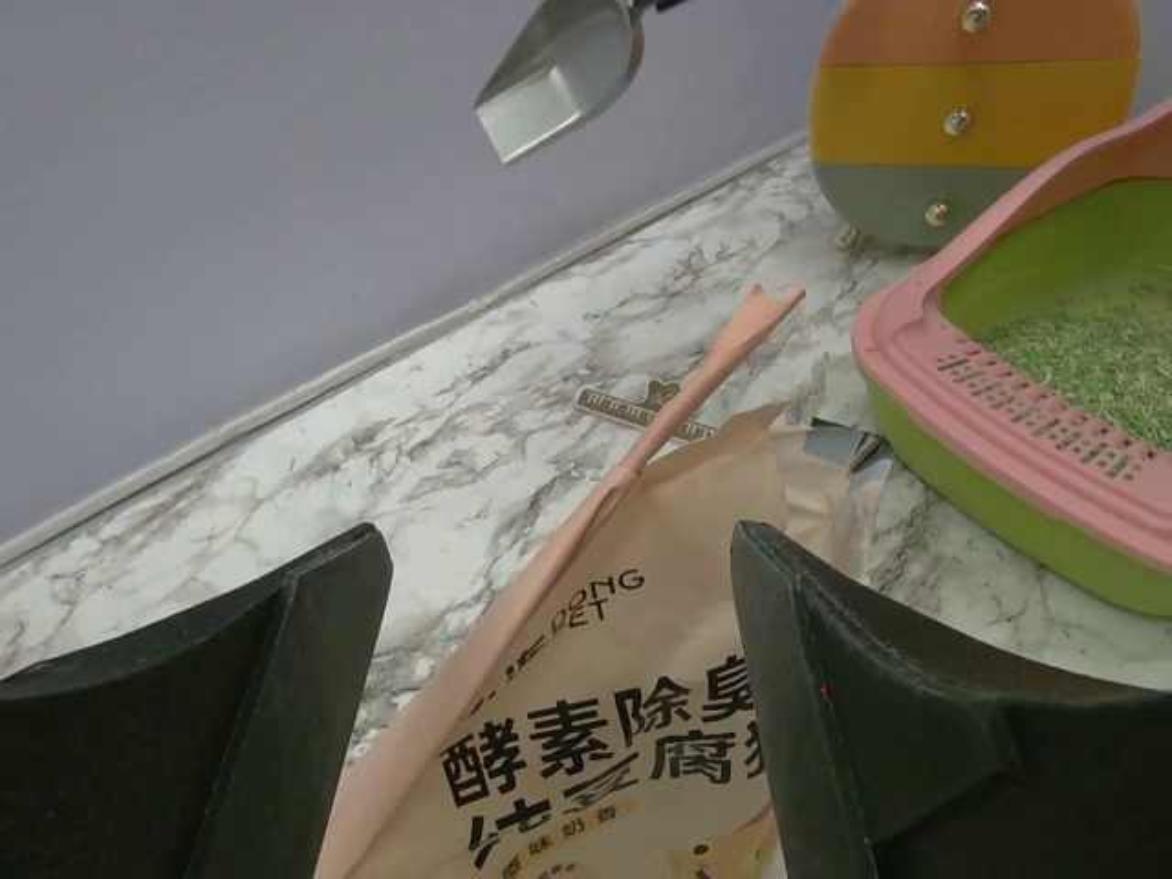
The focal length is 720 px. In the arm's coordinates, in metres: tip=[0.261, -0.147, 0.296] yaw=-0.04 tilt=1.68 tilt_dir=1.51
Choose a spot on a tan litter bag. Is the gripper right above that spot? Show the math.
Tan litter bag: at (579, 742)
Where the gripper would land: (615, 729)
Error right in the picture ≈ -0.011 m
Error up in the picture ≈ -0.003 m
Picture right, in the arm's axes = (cos(yaw), sin(yaw)) = (cos(-0.04), sin(-0.04)) = (0.999, -0.040)
Picture up, in the arm's axes = (-sin(yaw), cos(yaw)) = (0.040, 0.999)
Move = error right × picture right + error up × picture up = -0.011 × (0.999, -0.040) + (-0.003) × (0.040, 0.999) = (-0.011, -0.003) m
New position = tip + move = (0.261, -0.147) + (-0.011, -0.003) = (0.250, -0.150) m
Length of the move = √((-0.011)² + (-0.003)²) = 0.011 m
Lined up (within 0.02 m)? 0.011 < 0.02, so yes
